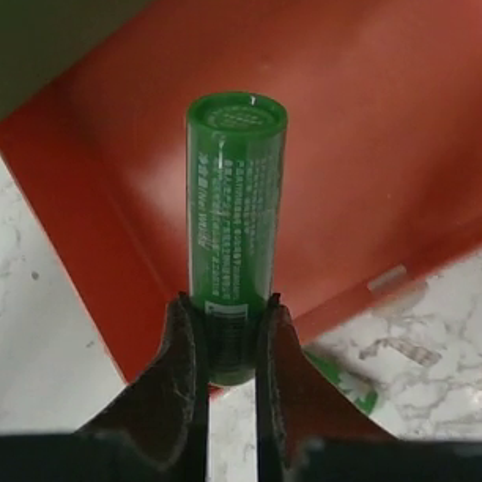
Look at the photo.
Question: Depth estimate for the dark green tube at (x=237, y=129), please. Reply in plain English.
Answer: The distance from the camera to the dark green tube at (x=237, y=129) is 10.7 cm.

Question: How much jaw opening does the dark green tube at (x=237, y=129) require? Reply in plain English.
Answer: To fit around the dark green tube at (x=237, y=129), the fingers should spread 1.7 cm.

